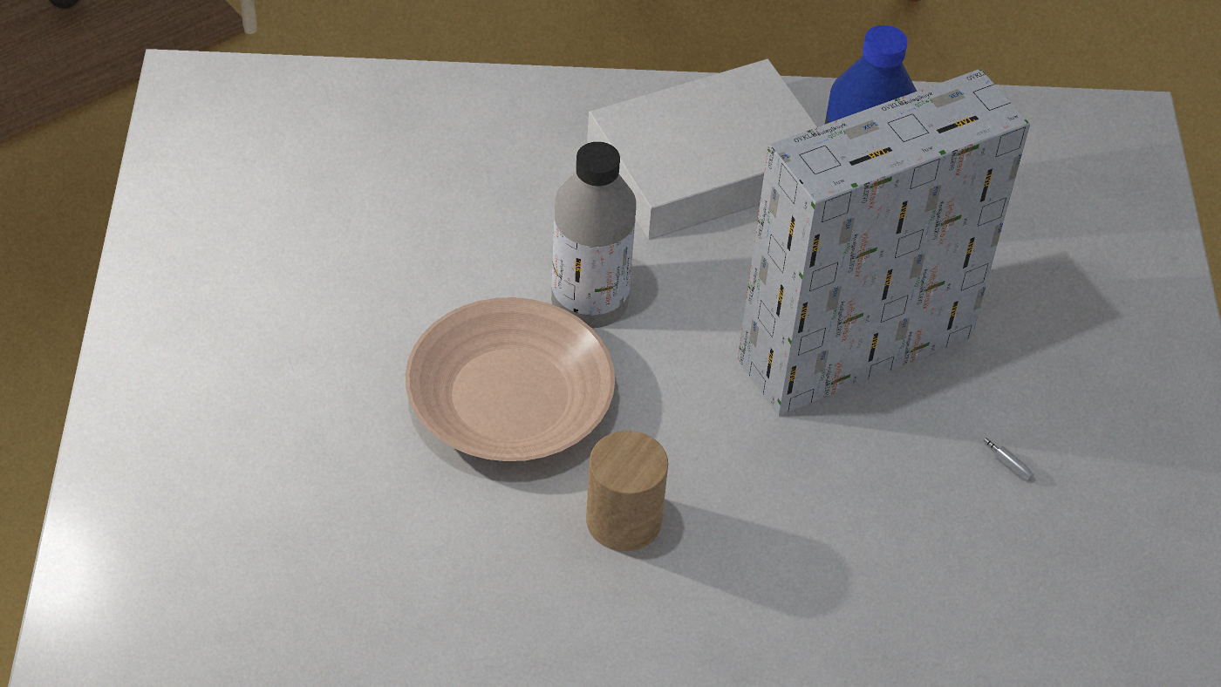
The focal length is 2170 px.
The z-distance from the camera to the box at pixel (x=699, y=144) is 1.66 m.
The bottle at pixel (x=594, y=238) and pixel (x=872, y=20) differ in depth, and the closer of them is the bottle at pixel (x=594, y=238).
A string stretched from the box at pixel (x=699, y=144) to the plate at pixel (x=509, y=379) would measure 0.25 m.
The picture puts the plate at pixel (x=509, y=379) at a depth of 1.54 m.
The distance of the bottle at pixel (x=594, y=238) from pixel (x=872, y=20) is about 1.44 m.
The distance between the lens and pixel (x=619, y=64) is 2.79 m.
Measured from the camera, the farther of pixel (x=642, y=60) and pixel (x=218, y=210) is pixel (x=642, y=60).
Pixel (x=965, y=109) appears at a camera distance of 1.43 m.
